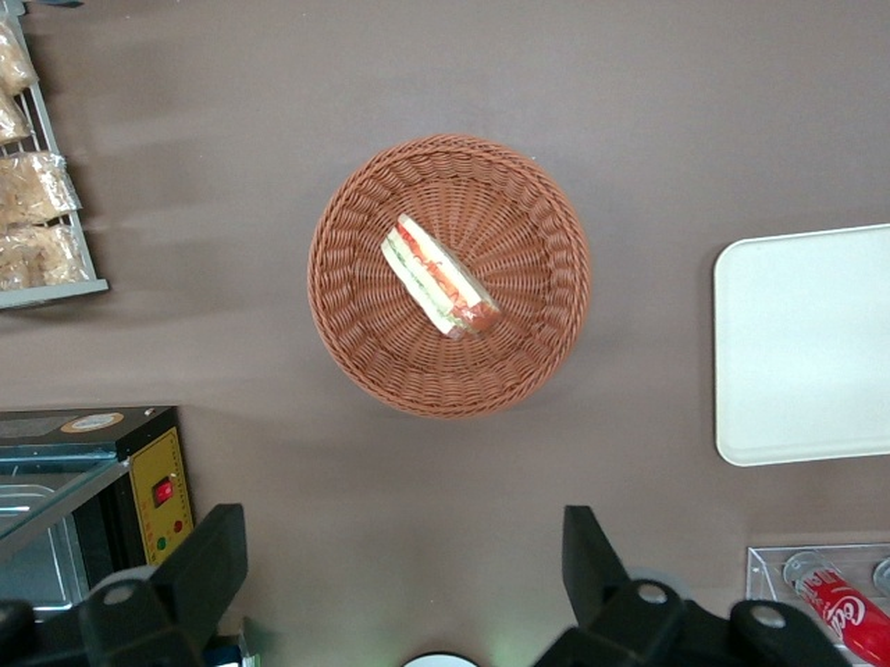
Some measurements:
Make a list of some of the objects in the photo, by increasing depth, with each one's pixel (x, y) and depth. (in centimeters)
wrapped sandwich: [451, 298], 49.7 cm
black yellow toaster oven: [88, 495], 50.9 cm
red soda bottle: [860, 624], 57.7 cm
packaged bread: [35, 188], 58.0 cm
brown wicker basket: [504, 217], 58.3 cm
gray wire rack: [31, 102], 58.6 cm
packaged bread: [29, 256], 59.1 cm
white rectangular tray: [803, 320], 60.0 cm

